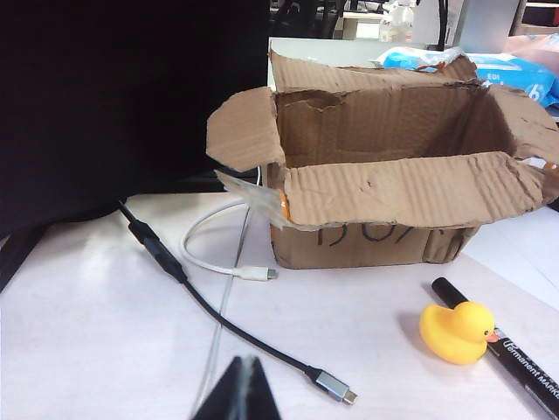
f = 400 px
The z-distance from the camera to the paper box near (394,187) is 265 mm.
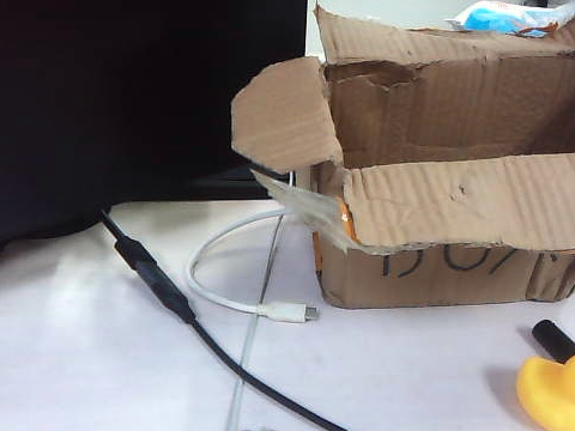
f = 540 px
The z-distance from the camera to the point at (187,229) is 454 mm.
